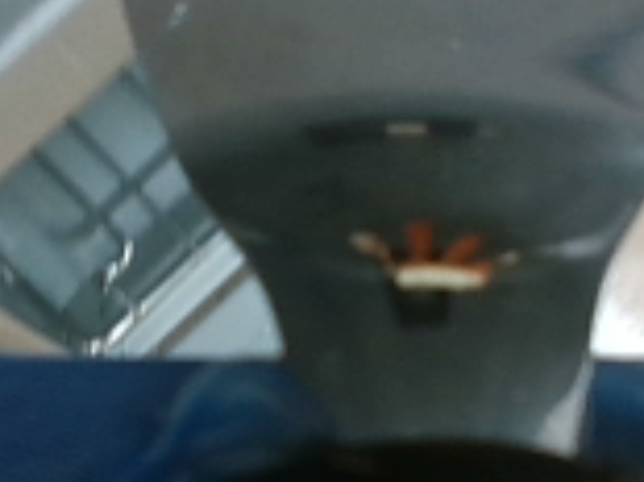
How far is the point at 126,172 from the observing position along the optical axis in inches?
12.29

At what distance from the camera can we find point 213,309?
0.350 metres

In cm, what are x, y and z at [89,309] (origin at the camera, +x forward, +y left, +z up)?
(30.8, 5.7, -1.7)

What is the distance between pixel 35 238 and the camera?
310mm

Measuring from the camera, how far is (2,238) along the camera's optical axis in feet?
0.999

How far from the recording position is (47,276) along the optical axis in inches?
12.12

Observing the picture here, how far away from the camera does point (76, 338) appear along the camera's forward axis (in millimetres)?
303

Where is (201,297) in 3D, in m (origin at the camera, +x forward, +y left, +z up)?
(0.340, 0.032, -0.015)

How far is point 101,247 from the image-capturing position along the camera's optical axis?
1.028 ft

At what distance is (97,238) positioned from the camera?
1.028 feet

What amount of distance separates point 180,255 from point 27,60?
0.123 m

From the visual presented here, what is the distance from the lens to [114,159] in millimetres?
312

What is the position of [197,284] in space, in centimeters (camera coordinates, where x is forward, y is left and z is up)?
(33.2, 3.3, -1.1)
